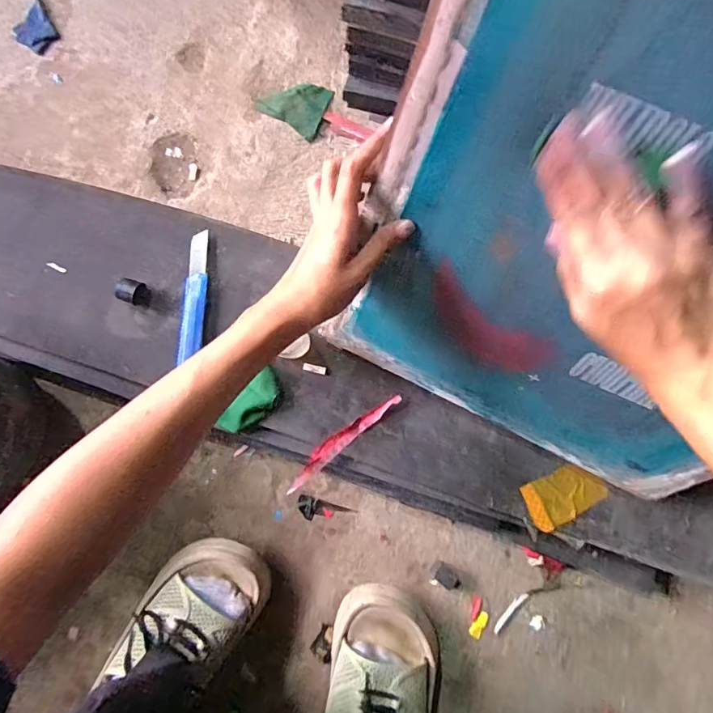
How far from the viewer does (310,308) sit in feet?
0.998

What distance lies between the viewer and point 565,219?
0.266 metres

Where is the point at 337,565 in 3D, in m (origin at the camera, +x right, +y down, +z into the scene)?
(-0.022, 0.216, 0.534)

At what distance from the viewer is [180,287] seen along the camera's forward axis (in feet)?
1.583

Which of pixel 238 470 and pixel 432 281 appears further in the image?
pixel 238 470

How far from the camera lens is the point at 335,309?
318mm

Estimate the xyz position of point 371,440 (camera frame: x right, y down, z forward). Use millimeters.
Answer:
(14, 79, 483)

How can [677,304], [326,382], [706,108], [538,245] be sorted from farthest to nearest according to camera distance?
[326,382]
[538,245]
[677,304]
[706,108]

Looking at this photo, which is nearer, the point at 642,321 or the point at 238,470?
the point at 642,321

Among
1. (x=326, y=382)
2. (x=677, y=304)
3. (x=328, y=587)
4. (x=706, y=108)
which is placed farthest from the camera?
(x=328, y=587)

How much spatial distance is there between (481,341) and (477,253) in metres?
0.093

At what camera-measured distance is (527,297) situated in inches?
13.10

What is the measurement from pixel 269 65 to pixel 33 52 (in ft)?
1.054

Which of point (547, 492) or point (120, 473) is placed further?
point (547, 492)

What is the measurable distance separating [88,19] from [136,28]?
0.076 meters

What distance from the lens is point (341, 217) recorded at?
0.979 feet

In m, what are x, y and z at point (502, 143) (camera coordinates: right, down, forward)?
(0.083, -0.122, 0.255)

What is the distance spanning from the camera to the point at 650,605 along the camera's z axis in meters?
0.533

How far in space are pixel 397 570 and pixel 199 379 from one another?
0.354m

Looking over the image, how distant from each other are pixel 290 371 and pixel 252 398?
0.046 meters

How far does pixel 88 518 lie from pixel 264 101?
0.505m

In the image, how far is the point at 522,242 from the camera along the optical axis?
0.973 feet

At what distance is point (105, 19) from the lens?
22.24 inches
